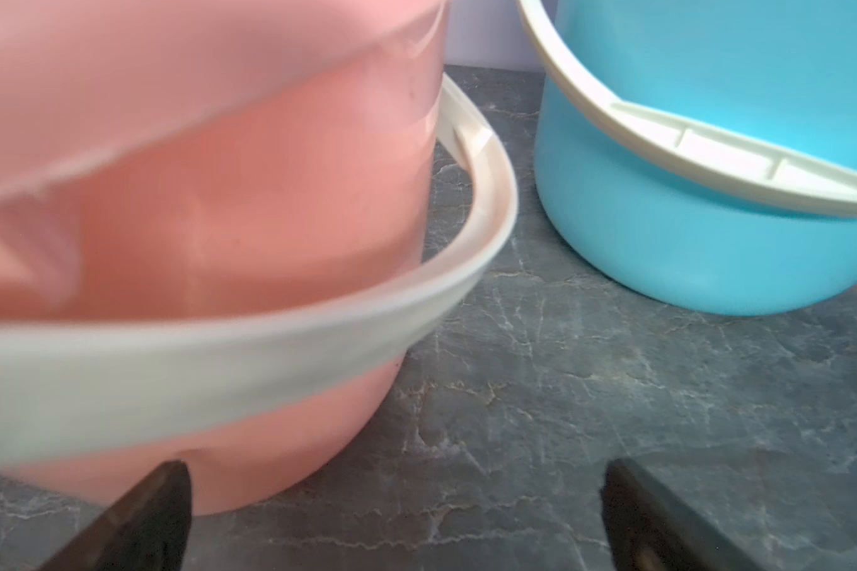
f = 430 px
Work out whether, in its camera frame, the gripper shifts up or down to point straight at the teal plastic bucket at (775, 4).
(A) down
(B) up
(B) up
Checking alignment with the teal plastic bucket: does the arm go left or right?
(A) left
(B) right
(B) right
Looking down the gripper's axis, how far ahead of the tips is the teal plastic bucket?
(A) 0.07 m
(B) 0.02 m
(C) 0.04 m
(A) 0.07 m
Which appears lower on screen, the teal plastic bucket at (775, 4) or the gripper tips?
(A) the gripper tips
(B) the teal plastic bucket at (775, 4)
(A) the gripper tips
